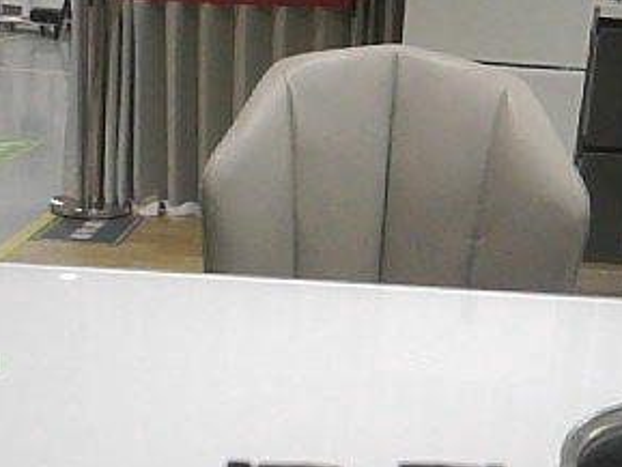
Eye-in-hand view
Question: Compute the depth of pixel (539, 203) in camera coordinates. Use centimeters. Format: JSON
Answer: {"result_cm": 128.9}

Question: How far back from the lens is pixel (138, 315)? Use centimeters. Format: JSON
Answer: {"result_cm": 81.0}

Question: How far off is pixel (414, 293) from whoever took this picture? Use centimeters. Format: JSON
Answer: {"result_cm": 90.2}

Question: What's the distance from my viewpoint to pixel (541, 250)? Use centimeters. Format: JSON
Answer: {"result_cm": 128.7}

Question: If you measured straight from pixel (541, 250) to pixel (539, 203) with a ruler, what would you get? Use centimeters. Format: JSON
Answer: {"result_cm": 5.8}

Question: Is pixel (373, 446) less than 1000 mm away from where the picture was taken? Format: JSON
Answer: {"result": true}

